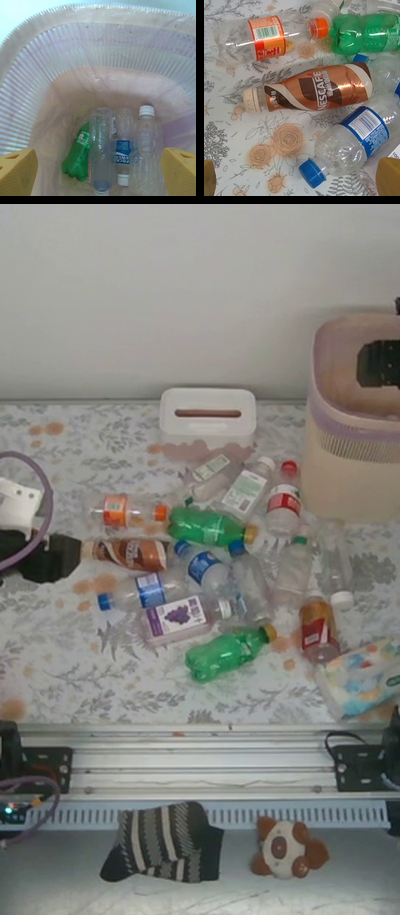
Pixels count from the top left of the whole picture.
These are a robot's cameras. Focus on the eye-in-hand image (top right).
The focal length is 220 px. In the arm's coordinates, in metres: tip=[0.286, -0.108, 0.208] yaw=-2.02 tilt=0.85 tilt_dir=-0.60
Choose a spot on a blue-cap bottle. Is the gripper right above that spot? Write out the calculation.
Blue-cap bottle: pixel (348, 141)
Where the gripper would land: (271, 176)
Error right in the picture ~ 0.086 m
Error up in the picture ~ 0.037 m
Picture right, in the arm's axes = (cos(yaw), sin(yaw)) = (cos(-2.02), sin(-2.02)) = (-0.434, -0.901)
Picture up, in the arm's axes = (-sin(yaw), cos(yaw)) = (0.901, -0.434)
Move = error right * picture right + error up * picture up = 0.086 * (-0.434, -0.901) + 0.037 * (0.901, -0.434) = (-0.004, -0.094) m
New position = tip + move = (0.286, -0.108) + (-0.004, -0.094) = (0.282, -0.202) m
Length of the move = sqrt((-0.004)**2 + (-0.094)**2) = 0.094 m
Lined up (within 0.02 m)? 0.094 >= 0.02, so no
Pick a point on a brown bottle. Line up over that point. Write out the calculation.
Brown bottle: pixel (316, 92)
Where the gripper would land: (271, 176)
Error right in the picture ~ 0.051 m
Error up in the picture ~ 0.095 m
Picture right, in the arm's axes = (cos(yaw), sin(yaw)) = (cos(-2.02), sin(-2.02)) = (-0.434, -0.901)
Picture up, in the arm's axes = (-sin(yaw), cos(yaw)) = (0.901, -0.434)
Move = error right * picture right + error up * picture up = 0.051 * (-0.434, -0.901) + 0.095 * (0.901, -0.434) = (0.063, -0.087) m
New position = tip + move = (0.286, -0.108) + (0.063, -0.087) = (0.349, -0.195) m
Length of the move = sqrt(0.063**2 + (-0.087)**2) = 0.107 m
Already lined up (within 0.02 m)? 0.107 >= 0.02, so no
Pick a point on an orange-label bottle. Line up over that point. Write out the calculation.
Orange-label bottle: pixel (262, 36)
Where the gripper would land: (271, 176)
Error right in the picture ~ -0.018 m
Error up in the picture ~ 0.168 m
Picture right, in the arm's axes = (cos(yaw), sin(yaw)) = (cos(-2.02), sin(-2.02)) = (-0.434, -0.901)
Picture up, in the arm's axes = (-sin(yaw), cos(yaw)) = (0.901, -0.434)
Move = error right * picture right + error up * picture up = -0.018 * (-0.434, -0.901) + 0.168 * (0.901, -0.434) = (0.159, -0.057) m
New position = tip + move = (0.286, -0.108) + (0.159, -0.057) = (0.445, -0.165) m
Length of the move = sqrt(0.159**2 + (-0.057)**2) = 0.169 m
Already lined up (within 0.02 m)? 0.169 >= 0.02, so no
